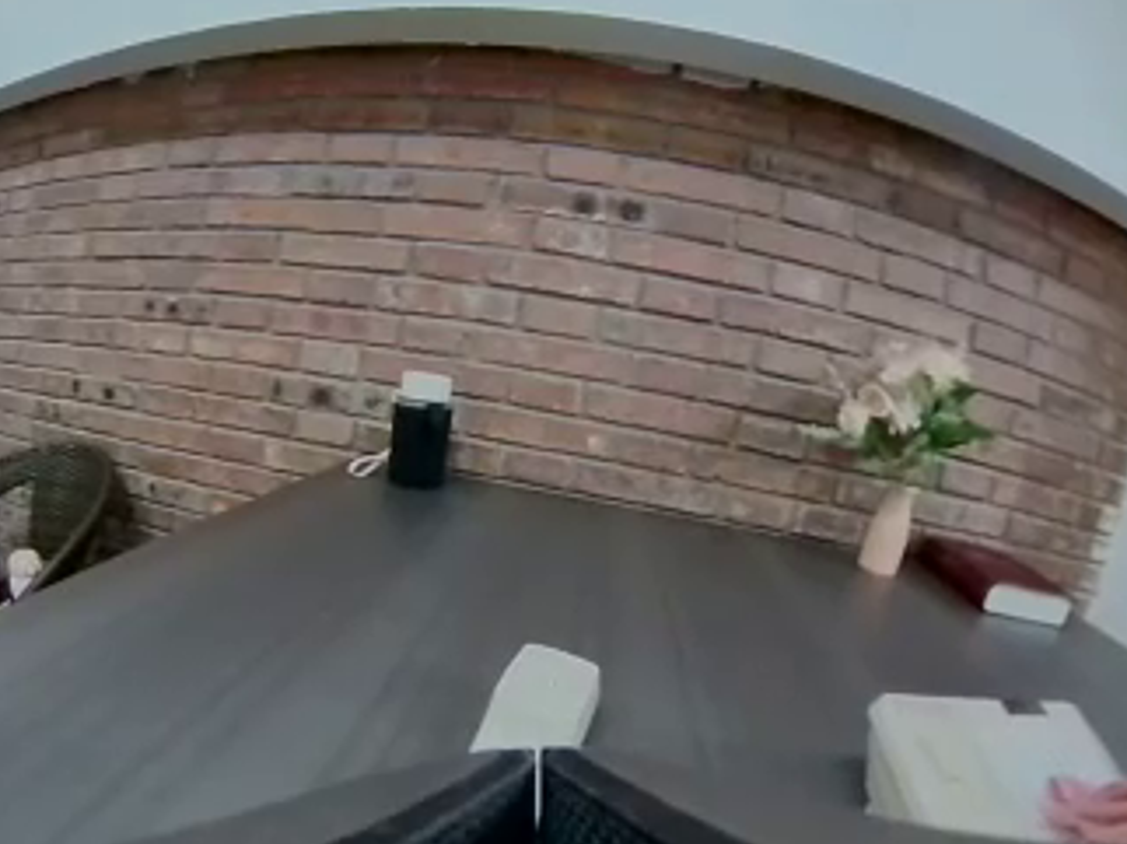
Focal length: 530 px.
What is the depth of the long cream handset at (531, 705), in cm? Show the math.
Physical size ≈ 5.0 cm
Edges: (494, 692), (589, 727)
Size in the image = √((589 - 494)² + (727 - 692)²) = 101 px
Depth = focal length · physical size / size in the image = 530 · 5.0 / 101 = 26.2 cm
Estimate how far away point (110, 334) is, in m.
0.878
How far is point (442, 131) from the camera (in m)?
0.733
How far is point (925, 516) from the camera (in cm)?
75.9
